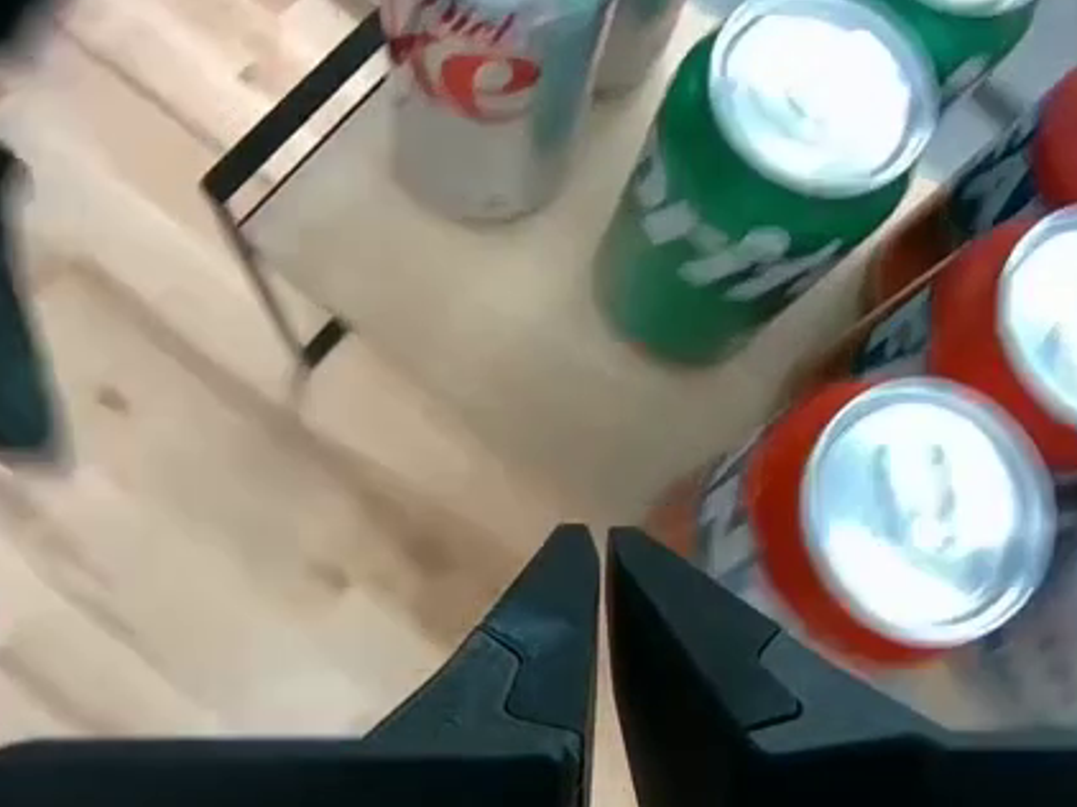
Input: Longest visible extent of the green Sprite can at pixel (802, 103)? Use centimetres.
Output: The span of the green Sprite can at pixel (802, 103) along its longest direction is 12.3 cm.
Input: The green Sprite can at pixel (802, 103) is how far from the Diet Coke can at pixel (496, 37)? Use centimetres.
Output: The distance from the Diet Coke can at pixel (496, 37) to the green Sprite can at pixel (802, 103) is 7.6 cm.
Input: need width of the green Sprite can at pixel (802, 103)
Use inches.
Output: The breadth of the green Sprite can at pixel (802, 103) is about 2.3 in.
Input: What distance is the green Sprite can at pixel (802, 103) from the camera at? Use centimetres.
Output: The z-distance from the camera to the green Sprite can at pixel (802, 103) is 18.9 cm.
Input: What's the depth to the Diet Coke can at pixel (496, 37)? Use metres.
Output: Relative to the camera, the Diet Coke can at pixel (496, 37) sits at a depth of 0.205 m.
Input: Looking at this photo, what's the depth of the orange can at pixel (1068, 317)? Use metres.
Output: In this image, the depth of the orange can at pixel (1068, 317) is roughly 0.185 m.
